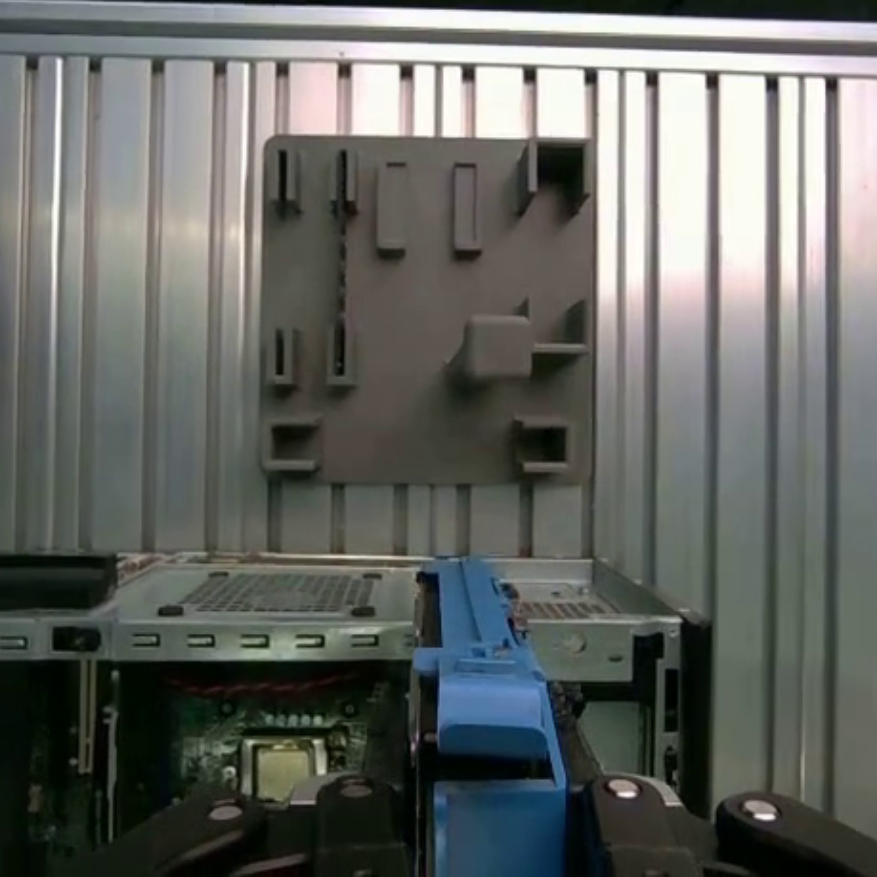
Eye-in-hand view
Can you estimate how wide the grey holder block at (430,260) actually is, in meters? Answer: roughly 0.200 m
How far off is the grey holder block at (430,260) from whoever took this picture, in meters? Answer: roughly 0.466 m
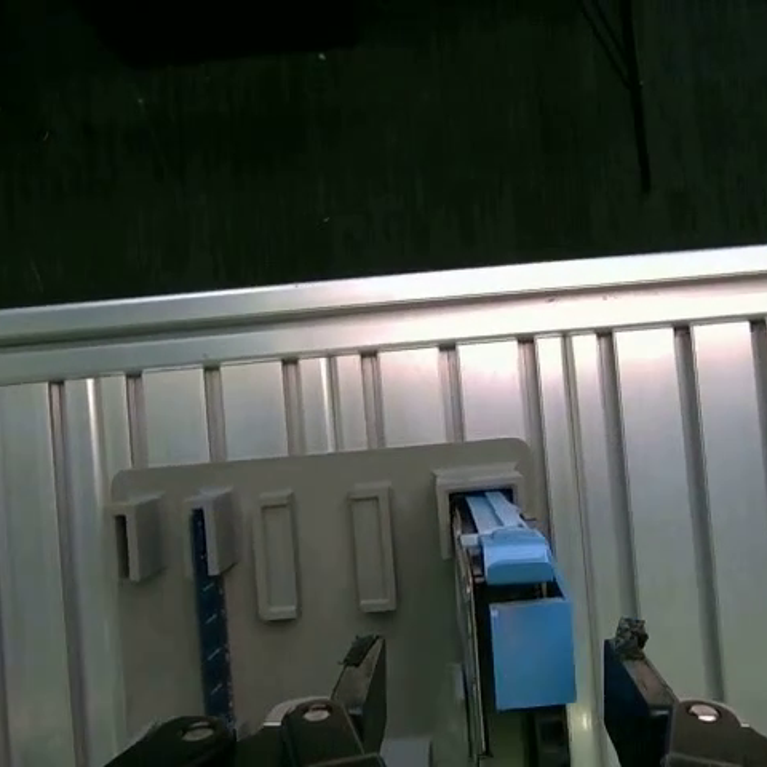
How far off is the grey holder block at (138,515) from whoever took this picture, in meters? Answer: roughly 0.285 m
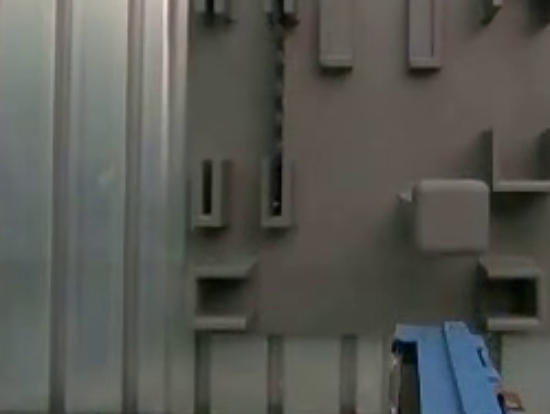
How far off is the grey holder block at (445,205) from whoever took this picture, in meters? Answer: roughly 0.334 m
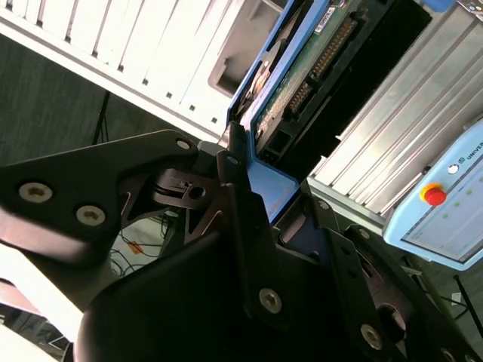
How far off is the red button from whoever took this picture, in meters? Answer: roughly 0.473 m
